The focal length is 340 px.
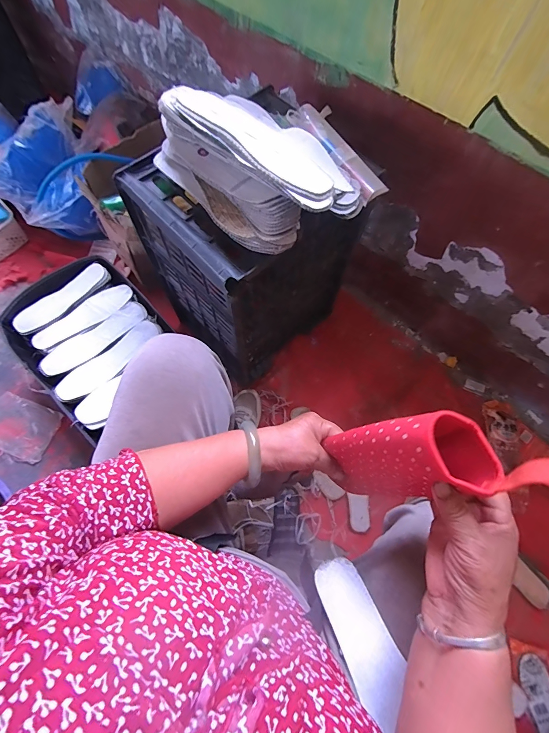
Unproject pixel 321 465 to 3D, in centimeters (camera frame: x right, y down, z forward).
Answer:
(5.4, 11.4, 38.8)

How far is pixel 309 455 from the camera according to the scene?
1.234ft

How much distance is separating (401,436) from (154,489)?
24.1 centimetres

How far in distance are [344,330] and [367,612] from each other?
0.683m

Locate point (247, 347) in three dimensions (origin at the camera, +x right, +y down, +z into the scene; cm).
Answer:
(-6.1, -4.1, 74.1)

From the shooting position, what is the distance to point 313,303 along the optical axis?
81.5 centimetres

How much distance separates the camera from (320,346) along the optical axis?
3.013ft

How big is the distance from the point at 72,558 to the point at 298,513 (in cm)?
57.3

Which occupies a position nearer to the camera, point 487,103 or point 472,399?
point 487,103

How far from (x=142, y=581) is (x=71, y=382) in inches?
22.60

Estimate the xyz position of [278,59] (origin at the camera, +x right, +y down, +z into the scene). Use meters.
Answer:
(0.007, -0.595, 0.654)

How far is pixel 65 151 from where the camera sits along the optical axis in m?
0.863

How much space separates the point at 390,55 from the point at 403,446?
614 mm

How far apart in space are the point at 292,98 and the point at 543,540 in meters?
1.152

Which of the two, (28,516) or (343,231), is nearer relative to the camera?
(28,516)

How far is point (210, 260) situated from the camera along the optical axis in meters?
0.468

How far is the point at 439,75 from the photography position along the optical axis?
513 mm

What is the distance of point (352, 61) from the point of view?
571 millimetres

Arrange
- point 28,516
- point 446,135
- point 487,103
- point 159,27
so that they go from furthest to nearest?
point 159,27 → point 446,135 → point 487,103 → point 28,516

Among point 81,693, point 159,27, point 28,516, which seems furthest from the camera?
point 159,27

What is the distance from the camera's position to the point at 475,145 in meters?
0.548

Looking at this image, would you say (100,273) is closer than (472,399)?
Yes

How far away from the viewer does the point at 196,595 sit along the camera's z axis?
0.814ft
